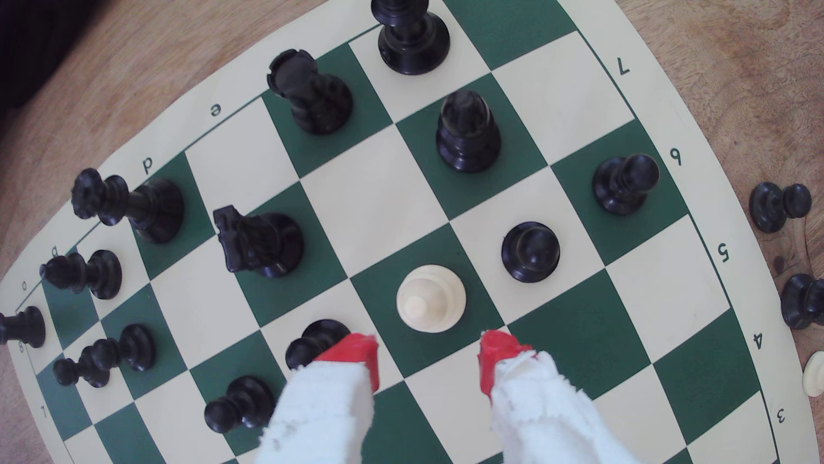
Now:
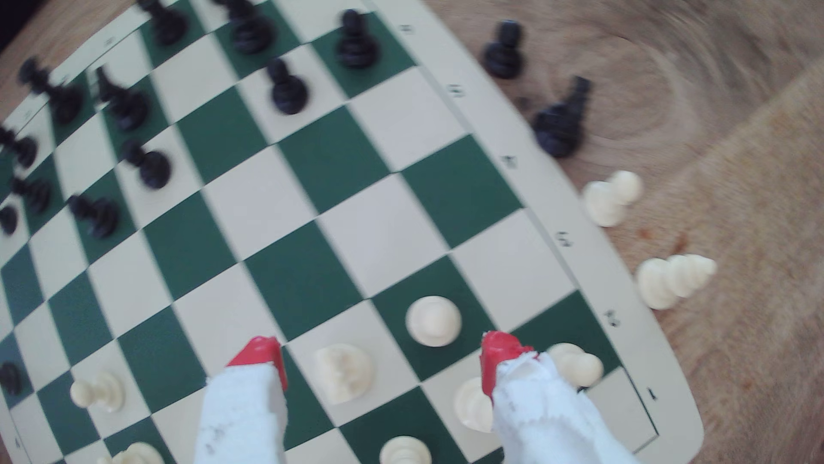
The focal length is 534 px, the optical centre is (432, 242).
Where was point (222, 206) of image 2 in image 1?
[432, 404]
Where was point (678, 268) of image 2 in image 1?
out of view
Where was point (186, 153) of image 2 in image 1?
[368, 328]
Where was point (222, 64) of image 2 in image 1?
[404, 191]
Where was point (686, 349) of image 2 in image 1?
out of view
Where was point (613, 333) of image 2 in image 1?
out of view
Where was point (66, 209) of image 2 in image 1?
[185, 374]
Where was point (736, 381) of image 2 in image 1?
out of view
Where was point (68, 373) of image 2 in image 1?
out of view
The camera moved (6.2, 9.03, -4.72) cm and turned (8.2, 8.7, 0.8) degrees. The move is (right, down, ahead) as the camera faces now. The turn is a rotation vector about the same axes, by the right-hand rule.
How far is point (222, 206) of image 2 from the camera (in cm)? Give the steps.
Match in image 1: (432, 404)
Lens distortion: too large to triangulate
Depth by eye ~ 20.2 cm
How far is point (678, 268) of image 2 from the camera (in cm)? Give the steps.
Match in image 1: out of view, so can't triangulate
Depth by eye ~ 17.8 cm
